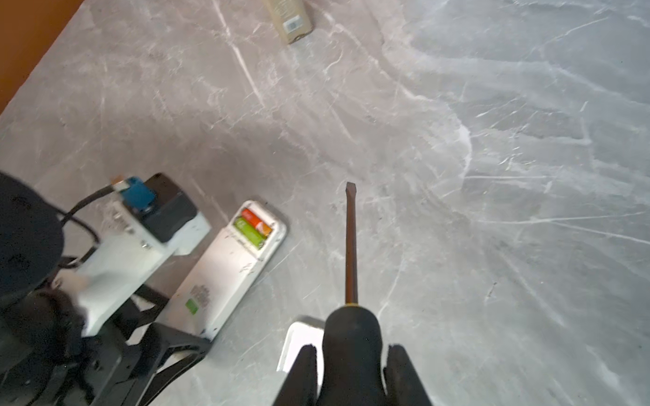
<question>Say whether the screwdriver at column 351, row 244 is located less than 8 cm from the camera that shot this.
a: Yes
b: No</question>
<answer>b: No</answer>
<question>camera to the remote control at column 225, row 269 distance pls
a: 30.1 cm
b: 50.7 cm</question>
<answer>a: 30.1 cm</answer>
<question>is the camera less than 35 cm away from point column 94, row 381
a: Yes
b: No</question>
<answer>a: Yes</answer>
